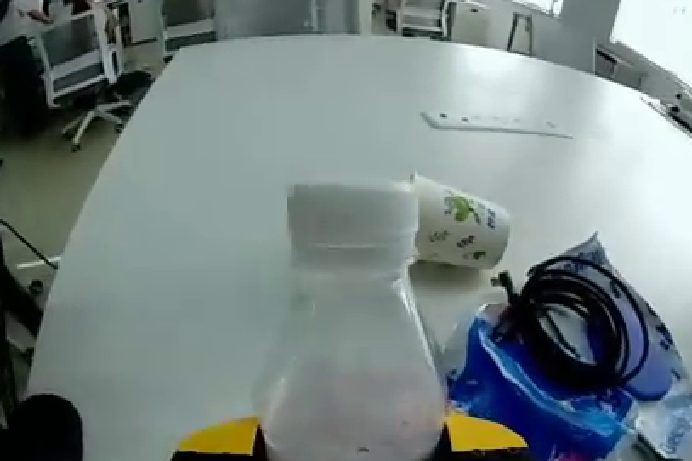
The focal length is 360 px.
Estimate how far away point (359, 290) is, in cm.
7.2
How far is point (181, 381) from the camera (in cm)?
20.3
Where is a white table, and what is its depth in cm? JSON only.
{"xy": [308, 147], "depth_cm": 40.2}
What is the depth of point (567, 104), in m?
0.66
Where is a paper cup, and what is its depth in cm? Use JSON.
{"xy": [458, 225], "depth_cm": 25.0}
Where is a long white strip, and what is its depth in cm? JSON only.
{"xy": [495, 123], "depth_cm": 50.5}
